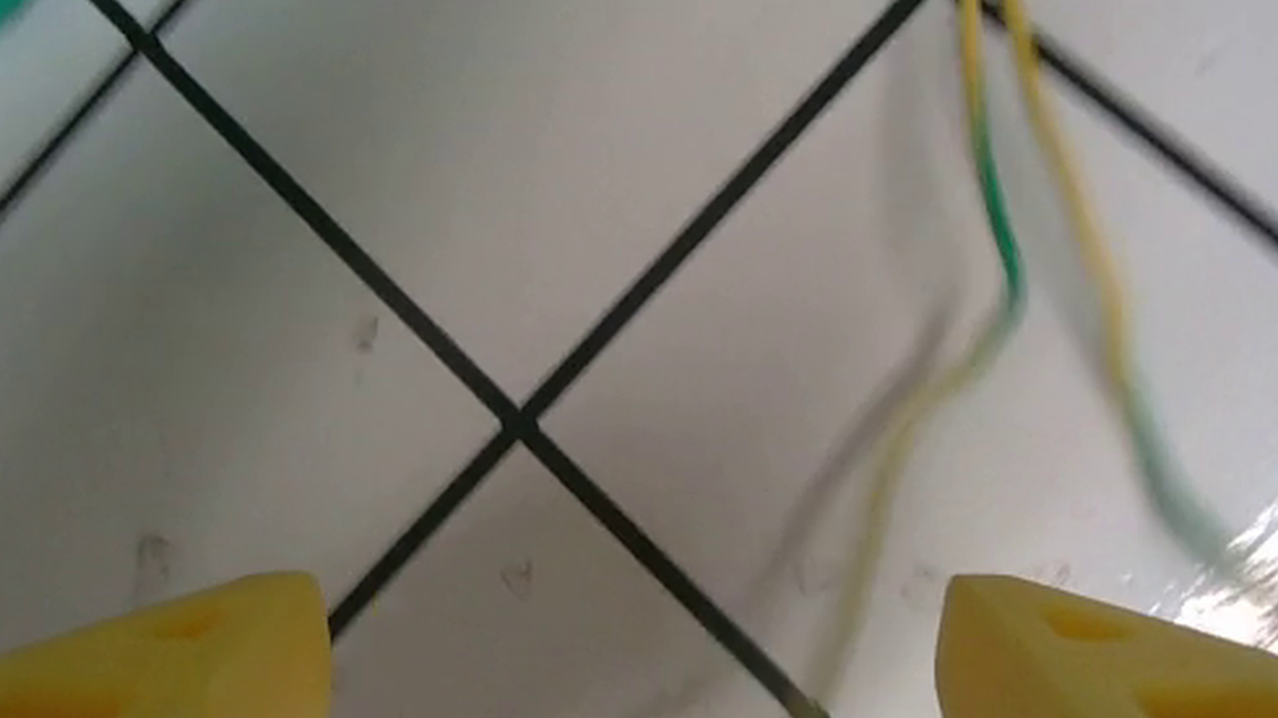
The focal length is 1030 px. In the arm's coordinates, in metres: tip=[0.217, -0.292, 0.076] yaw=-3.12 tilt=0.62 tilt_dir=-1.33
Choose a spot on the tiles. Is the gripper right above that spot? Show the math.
Tiles: at (571, 139)
Where the gripper would land: (697, 528)
Gap right in the image: about -0.021 m
Gap up in the image: about 0.063 m
Image right, in the arm's axes = (cos(yaw), sin(yaw)) = (cos(-3.12), sin(-3.12)) = (-1.000, -0.022)
Image up, in the arm's axes = (-sin(yaw), cos(yaw)) = (0.022, -1.000)
Move = gap right * image right + gap up * image up = -0.021 * (-1.000, -0.022) + 0.063 * (0.022, -1.000) = (0.022, -0.063) m
Target = tip + move = (0.217, -0.292) + (0.022, -0.063) = (0.239, -0.355) m
Distance to move = sqrt(0.022^2 + (-0.063)^2) = 0.067 m
Lined up (within 0.02 m)? 0.067 >= 0.02, so no
